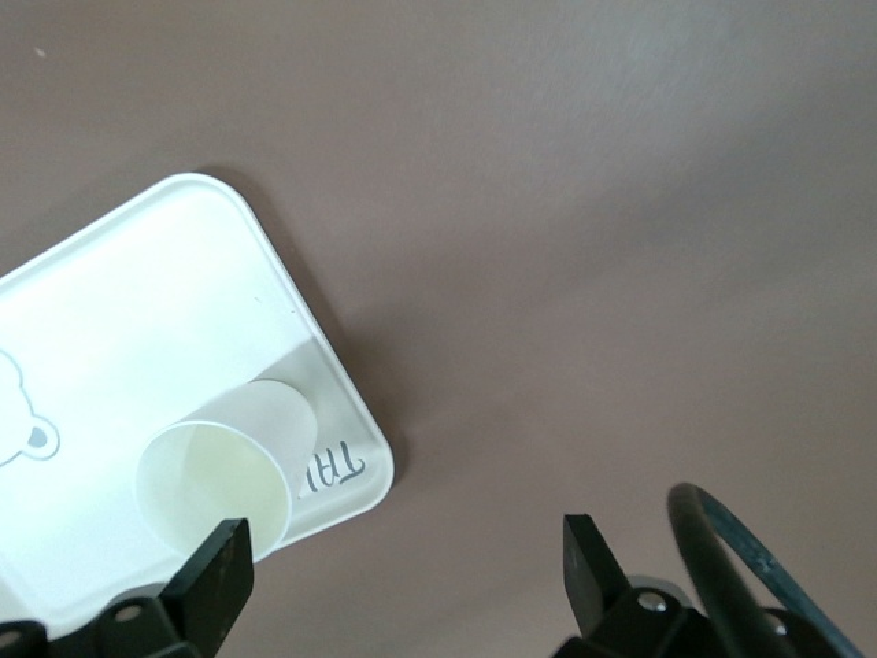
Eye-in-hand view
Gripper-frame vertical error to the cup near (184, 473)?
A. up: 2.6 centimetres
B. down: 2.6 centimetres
B. down: 2.6 centimetres
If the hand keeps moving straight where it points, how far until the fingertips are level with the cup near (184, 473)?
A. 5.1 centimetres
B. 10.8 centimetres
B. 10.8 centimetres
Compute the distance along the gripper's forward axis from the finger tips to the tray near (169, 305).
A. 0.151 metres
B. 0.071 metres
A. 0.151 metres
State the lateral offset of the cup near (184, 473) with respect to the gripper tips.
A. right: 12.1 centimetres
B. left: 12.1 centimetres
B. left: 12.1 centimetres
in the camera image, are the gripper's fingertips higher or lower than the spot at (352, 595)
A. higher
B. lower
A. higher
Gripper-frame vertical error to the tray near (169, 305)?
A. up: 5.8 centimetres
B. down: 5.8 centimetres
A. up: 5.8 centimetres
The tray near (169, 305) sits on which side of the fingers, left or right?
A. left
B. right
A. left
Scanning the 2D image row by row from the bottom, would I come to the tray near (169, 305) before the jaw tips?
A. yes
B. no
B. no
